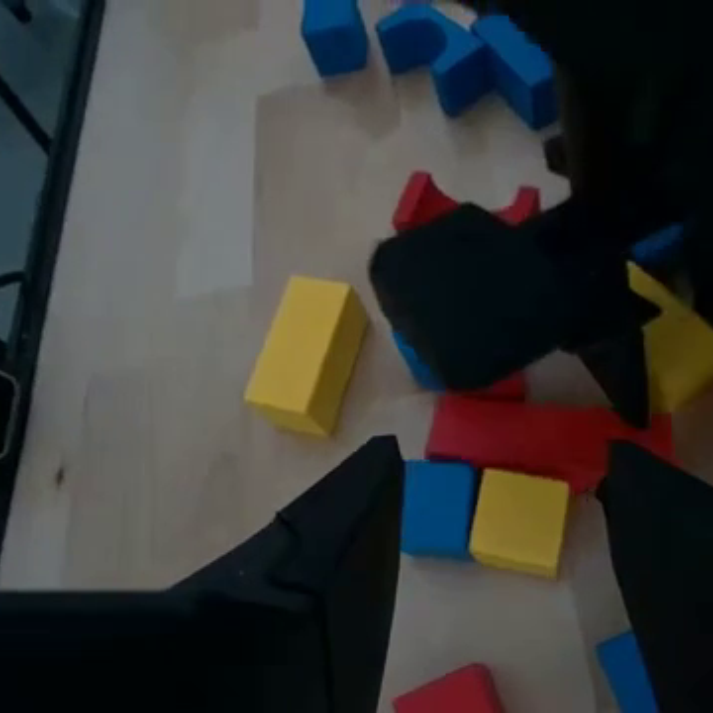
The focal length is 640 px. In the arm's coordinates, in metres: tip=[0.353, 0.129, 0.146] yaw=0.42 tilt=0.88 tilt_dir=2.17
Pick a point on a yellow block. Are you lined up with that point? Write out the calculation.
Yellow block: at (517, 521)
Spot straight below the gripper: (548, 596)
Offset right in the image ≈ -0.007 m
Offset up in the image ≈ 0.019 m
Image right, in the arm's axes = (cos(yaw), sin(yaw)) = (cos(0.42), sin(0.42)) = (0.913, 0.408)
Image up, in the arm's axes = (-sin(yaw), cos(yaw)) = (-0.408, 0.913)
Move = offset right × image right + offset up × image up = -0.007 × (0.913, 0.408) + 0.019 × (-0.408, 0.913) = (-0.014, 0.014) m
Goal = tip + move = (0.353, 0.129) + (-0.014, 0.014) = (0.339, 0.143) m
Distance to move = √((-0.014)² + 0.014²) = 0.01980 m
Lined up (within 0.02 m)? 0.01980 < 0.02, so yes
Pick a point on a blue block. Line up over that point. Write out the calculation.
Blue block: at (436, 504)
Spot straight below the gripper: (548, 596)
Offset right in the image ≈ -0.035 m
Offset up in the image ≈ 0.028 m
Image right, in the arm's axes = (cos(yaw), sin(yaw)) = (cos(0.42), sin(0.42)) = (0.913, 0.408)
Image up, in the arm's axes = (-sin(yaw), cos(yaw)) = (-0.408, 0.913)
Move = offset right × image right + offset up × image up = -0.035 × (0.913, 0.408) + 0.028 × (-0.408, 0.913) = (-0.043, 0.011) m
Goal = tip + move = (0.353, 0.129) + (-0.043, 0.011) = (0.310, 0.140) m
Distance to move = √((-0.043)² + 0.011²) = 0.044 m
Already lined up (within 0.02 m)? 0.044 ≥ 0.02, so no
